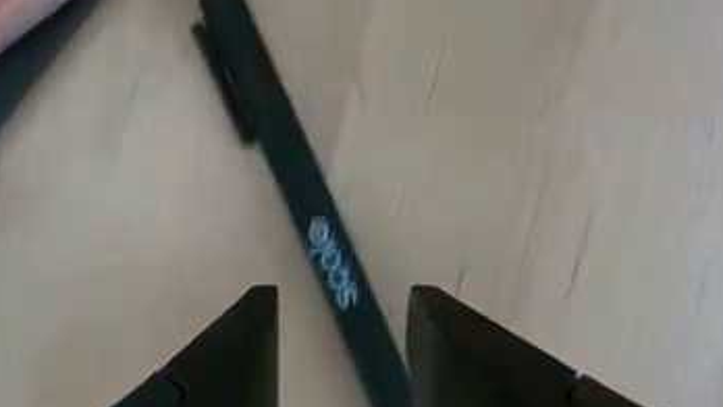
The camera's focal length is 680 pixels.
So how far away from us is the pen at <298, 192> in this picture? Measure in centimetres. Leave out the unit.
13.9
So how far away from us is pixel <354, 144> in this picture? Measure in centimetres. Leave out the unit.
14.9
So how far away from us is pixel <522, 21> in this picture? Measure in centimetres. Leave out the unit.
15.8
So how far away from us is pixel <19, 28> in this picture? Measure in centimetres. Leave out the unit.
13.3
